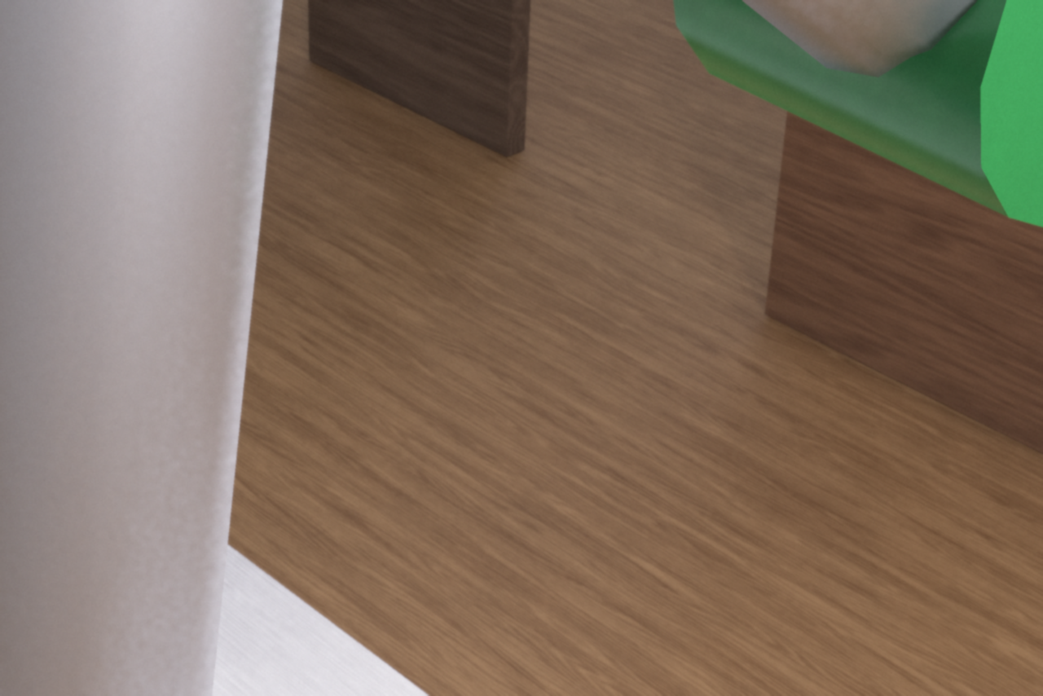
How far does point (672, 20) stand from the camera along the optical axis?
338.5cm

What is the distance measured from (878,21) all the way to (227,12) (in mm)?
205

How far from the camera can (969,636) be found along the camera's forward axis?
2.002 m

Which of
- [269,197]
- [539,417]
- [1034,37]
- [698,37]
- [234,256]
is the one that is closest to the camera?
[234,256]

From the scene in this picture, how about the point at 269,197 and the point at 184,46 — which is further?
the point at 269,197

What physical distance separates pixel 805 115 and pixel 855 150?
1880 millimetres

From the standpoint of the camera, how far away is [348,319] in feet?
8.185

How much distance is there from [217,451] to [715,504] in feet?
6.302

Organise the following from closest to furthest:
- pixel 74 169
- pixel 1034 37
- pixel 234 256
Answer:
pixel 74 169
pixel 234 256
pixel 1034 37

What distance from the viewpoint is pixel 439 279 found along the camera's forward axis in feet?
8.498

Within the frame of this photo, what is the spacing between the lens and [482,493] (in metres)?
2.184

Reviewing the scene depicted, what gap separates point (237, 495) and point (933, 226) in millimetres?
823

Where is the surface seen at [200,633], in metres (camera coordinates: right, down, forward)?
(-0.046, 0.041, 0.295)

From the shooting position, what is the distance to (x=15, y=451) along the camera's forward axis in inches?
10.11

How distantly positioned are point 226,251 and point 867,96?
0.229m

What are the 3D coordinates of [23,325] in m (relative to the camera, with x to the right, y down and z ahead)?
(-0.060, -0.003, 0.250)

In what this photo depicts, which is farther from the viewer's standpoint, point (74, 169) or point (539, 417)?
point (539, 417)

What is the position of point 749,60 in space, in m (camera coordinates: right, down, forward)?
(0.054, -0.068, 0.488)

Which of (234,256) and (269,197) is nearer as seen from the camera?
(234,256)

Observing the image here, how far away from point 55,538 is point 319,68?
2.943 metres

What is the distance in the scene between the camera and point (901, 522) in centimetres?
216.5

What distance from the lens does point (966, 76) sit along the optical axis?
0.430 m

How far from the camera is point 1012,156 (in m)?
0.446
